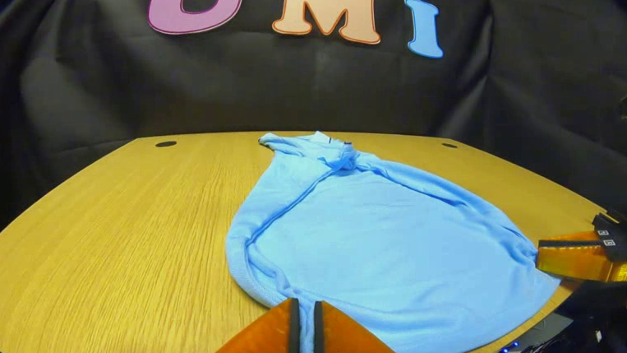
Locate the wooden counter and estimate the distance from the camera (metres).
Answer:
[113,245], 0.186 metres

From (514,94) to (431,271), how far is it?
2.790 feet

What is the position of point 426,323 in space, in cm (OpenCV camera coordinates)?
(7.3, 10.3, 13.0)

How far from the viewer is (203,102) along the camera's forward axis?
654 mm

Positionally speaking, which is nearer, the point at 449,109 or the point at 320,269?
the point at 320,269

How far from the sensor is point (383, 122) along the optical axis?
0.809 meters

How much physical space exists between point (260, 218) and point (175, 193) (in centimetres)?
14.2

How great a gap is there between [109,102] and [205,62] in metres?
0.304

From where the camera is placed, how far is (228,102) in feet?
2.208

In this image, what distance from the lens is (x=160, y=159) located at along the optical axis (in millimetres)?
449

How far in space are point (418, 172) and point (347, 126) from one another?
0.458m

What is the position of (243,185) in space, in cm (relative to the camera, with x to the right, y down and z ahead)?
(-9.3, 1.3, 34.0)

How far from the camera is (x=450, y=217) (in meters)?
0.269

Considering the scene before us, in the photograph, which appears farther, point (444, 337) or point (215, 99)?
point (215, 99)

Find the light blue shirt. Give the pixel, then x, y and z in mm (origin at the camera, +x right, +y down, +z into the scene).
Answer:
(377, 245), at (57, 68, 219)

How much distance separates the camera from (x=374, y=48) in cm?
71.8

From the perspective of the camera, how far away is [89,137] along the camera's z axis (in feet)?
1.797

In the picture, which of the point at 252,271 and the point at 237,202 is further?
the point at 237,202

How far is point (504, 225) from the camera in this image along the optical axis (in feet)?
0.773
